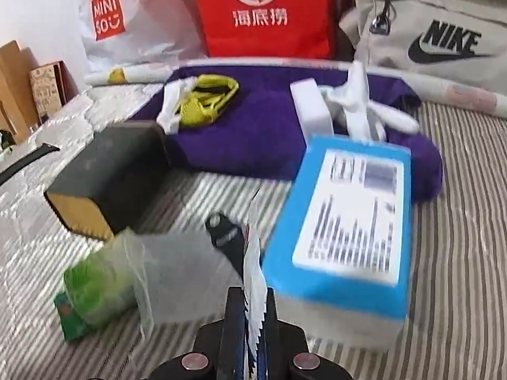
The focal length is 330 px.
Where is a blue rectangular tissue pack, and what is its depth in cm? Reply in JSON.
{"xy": [339, 251], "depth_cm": 18.9}
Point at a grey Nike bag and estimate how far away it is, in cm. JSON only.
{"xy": [407, 24], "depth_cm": 38.1}
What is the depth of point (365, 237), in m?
0.193
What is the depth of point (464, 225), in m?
0.259
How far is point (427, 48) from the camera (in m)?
0.382
